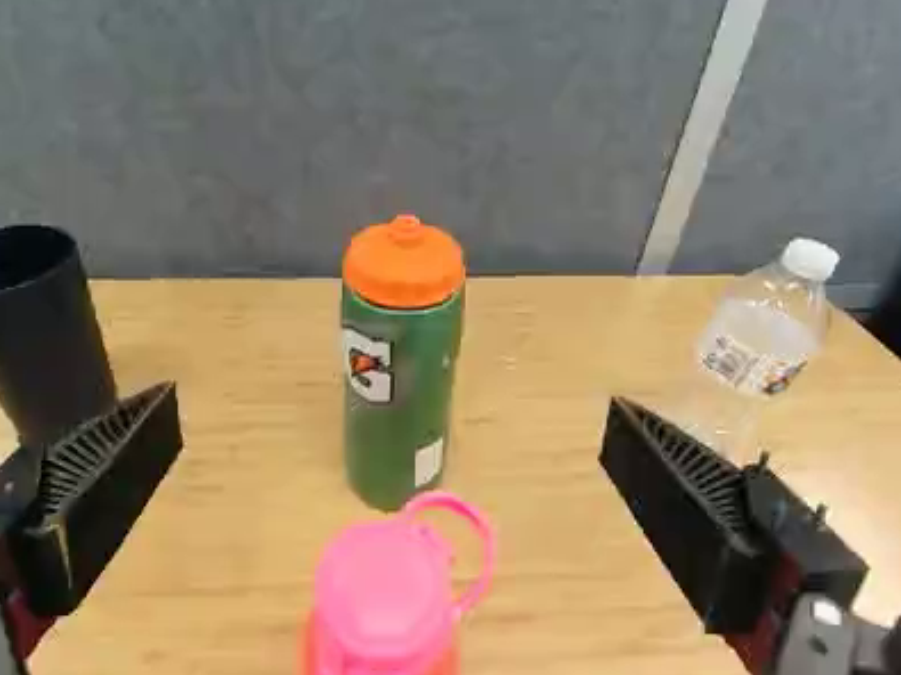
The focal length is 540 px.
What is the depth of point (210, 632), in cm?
32.7
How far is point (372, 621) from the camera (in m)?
0.178
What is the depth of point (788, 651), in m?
0.095
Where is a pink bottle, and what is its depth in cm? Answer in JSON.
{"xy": [382, 671], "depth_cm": 17.4}
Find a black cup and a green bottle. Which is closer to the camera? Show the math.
Black cup: at (12, 295), depth ≈ 32.7 cm
Green bottle: at (402, 304), depth ≈ 29.1 cm
Depths: 29.1 < 32.7
Answer: green bottle
